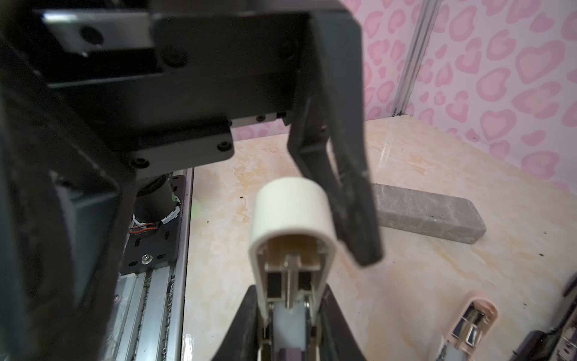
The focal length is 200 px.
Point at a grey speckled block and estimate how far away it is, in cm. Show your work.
Position in the image: (419, 212)
Edges: (424, 234), (431, 193)
Size in the image = √((431 - 424)² + (234 - 193)²) = 42 px
Physical size ≈ 6.9 cm
Depth = focal length × physical size / size in the image = 200 × 6.9 / 42 = 32.9 cm
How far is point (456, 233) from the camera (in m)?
0.300
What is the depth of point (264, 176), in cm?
43.9
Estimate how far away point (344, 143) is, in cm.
6.5
